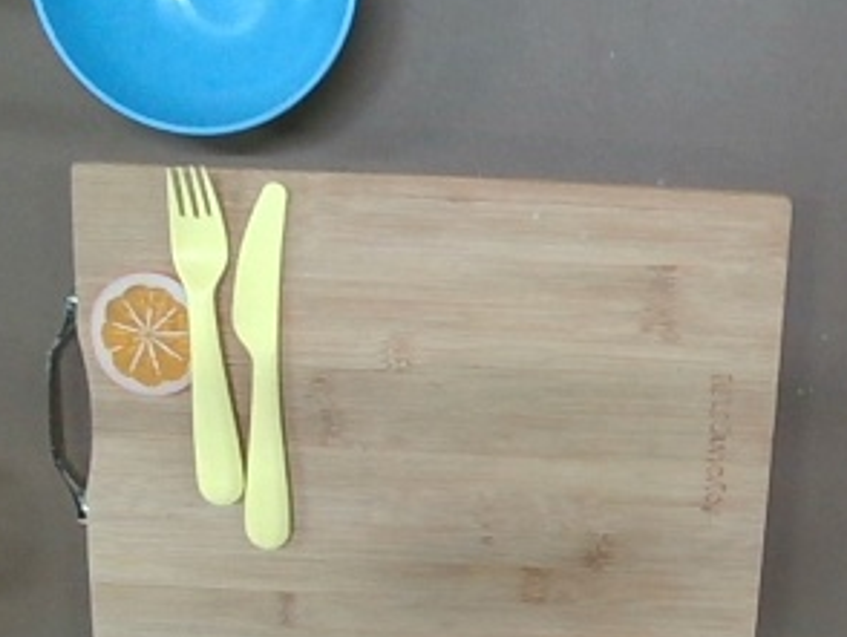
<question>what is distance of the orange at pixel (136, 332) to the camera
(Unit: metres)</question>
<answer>That's 0.516 m.</answer>
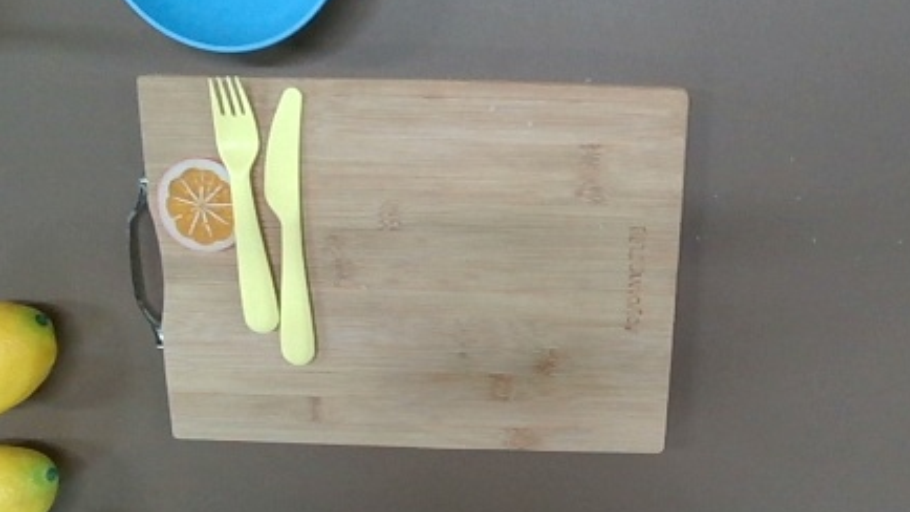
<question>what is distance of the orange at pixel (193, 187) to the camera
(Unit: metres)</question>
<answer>That's 0.493 m.</answer>
